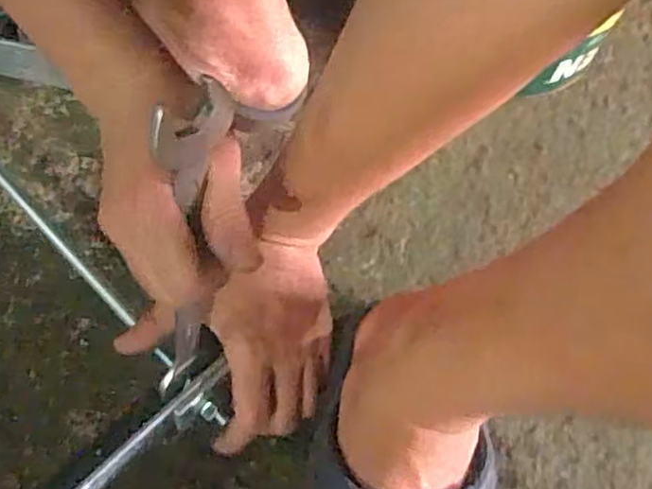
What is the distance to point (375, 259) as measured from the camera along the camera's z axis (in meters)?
0.547

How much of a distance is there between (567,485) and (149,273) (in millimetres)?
316

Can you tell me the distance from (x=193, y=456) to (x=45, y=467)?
0.329 ft

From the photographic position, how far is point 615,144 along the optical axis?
0.642 meters

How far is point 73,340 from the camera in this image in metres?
0.472

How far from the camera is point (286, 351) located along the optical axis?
432mm

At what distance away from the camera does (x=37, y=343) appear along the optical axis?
0.468m

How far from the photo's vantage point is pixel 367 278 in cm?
53.9

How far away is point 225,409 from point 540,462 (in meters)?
0.212

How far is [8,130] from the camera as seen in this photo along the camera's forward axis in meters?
0.551

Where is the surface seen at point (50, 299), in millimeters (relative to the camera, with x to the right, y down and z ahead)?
(-208, 42, 484)

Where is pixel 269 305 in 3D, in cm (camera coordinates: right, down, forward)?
(-3.8, 3.8, 42.6)

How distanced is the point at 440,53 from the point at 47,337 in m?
0.341

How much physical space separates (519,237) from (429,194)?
0.075 m

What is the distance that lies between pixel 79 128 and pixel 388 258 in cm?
28.0

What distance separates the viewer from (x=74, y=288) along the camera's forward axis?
491mm

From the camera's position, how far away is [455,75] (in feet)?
0.935

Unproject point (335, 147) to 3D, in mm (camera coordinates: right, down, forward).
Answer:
(2, -49, 355)
